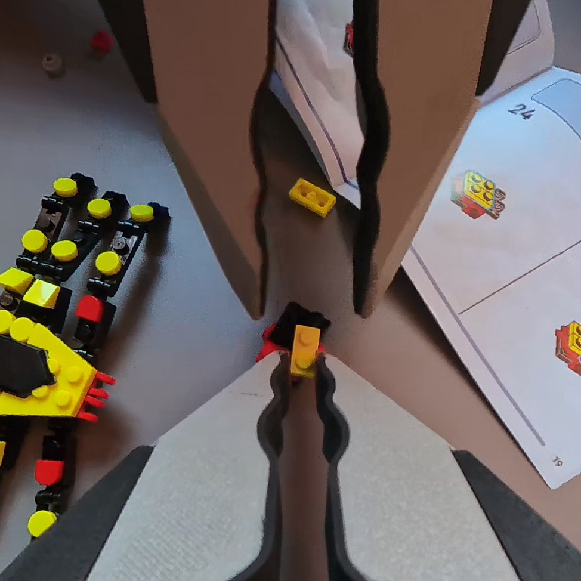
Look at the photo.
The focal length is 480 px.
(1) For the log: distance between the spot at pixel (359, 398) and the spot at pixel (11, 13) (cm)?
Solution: 24.5 centimeters
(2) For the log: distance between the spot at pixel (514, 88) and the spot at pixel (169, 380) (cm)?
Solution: 17.4 centimeters
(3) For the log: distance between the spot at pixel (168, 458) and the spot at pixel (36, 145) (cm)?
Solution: 17.5 centimeters
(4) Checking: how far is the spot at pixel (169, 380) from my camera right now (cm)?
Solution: 16.7 centimeters
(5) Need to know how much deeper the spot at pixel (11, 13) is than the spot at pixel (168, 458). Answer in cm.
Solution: 16.5 centimeters
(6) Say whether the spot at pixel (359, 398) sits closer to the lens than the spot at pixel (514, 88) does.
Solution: yes
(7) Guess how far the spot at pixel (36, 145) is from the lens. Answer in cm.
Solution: 21.8 centimeters
